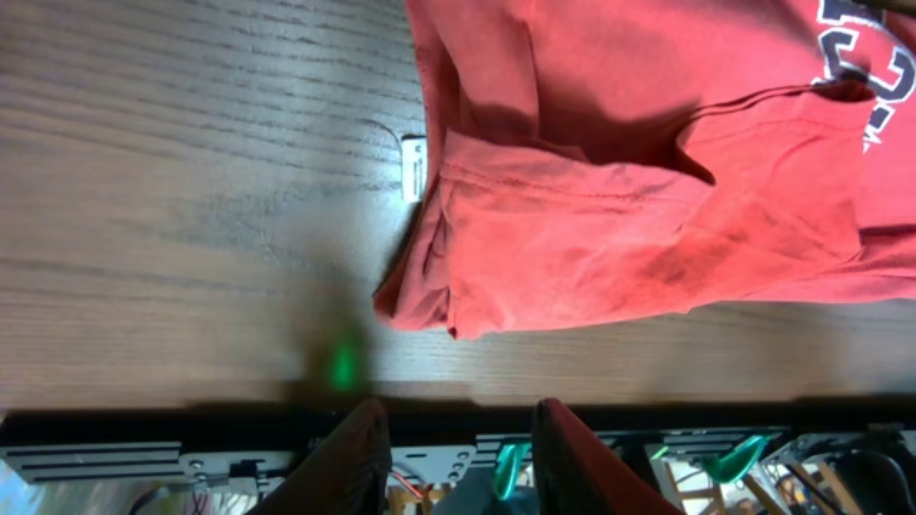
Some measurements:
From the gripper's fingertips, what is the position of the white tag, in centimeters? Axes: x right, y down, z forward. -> (-1.8, -8.1, 9.5)
